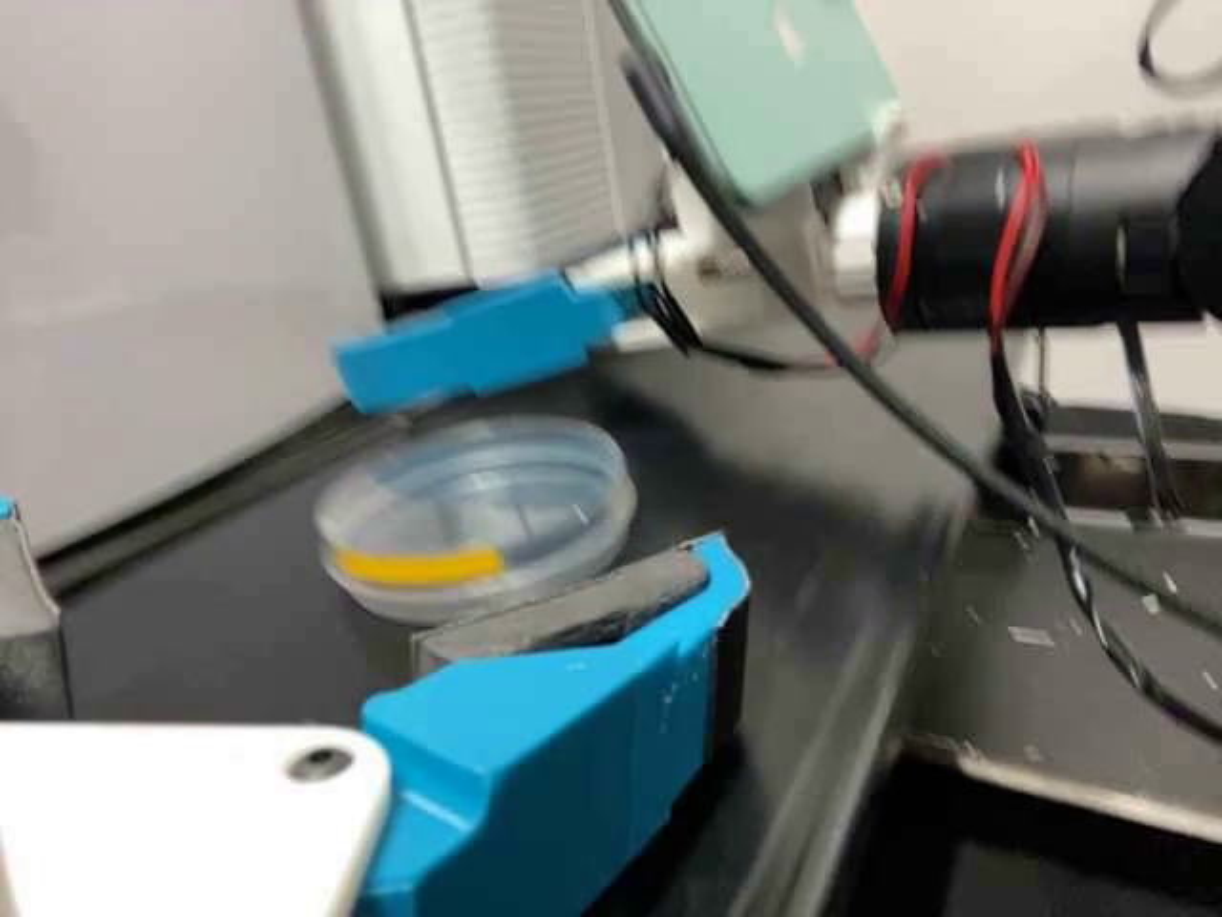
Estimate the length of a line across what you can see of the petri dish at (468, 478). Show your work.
Real size ~ 8.9 cm
Edge pixels: (324, 559), (629, 474)
Size in the image = sqrt((629 - 324)**2 + (559 - 474)**2) = 317 px
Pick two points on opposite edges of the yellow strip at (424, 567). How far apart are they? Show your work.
Real size ~ 4.5 cm
Edge pixels: (338, 567), (503, 567)
Size in the image = 503 - 338 = 165 px
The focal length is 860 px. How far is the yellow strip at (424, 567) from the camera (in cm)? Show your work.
Distance = focal length * real size / size in the image = 860 * 4.5 / 165 = 23.5 cm
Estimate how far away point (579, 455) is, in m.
0.278
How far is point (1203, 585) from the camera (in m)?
0.434
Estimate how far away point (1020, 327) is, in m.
0.242
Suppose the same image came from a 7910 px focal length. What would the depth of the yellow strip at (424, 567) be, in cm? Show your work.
Distance = focal length * real size / size in the image = 7910 * 4.5 / 165 = 215.7 cm
